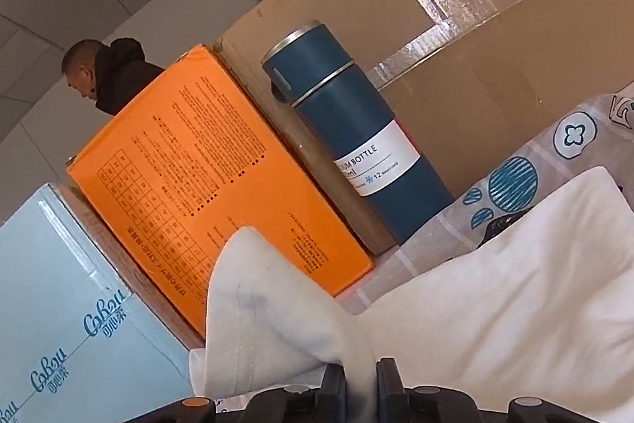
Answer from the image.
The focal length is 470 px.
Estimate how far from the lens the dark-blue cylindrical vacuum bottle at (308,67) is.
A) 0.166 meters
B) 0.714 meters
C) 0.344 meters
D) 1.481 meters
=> C
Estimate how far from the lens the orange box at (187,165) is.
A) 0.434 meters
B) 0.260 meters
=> A
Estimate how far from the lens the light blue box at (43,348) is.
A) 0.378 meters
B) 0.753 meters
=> A
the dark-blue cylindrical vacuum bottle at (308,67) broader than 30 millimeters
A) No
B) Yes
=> B
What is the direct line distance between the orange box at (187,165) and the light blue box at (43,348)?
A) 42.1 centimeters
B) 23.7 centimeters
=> B
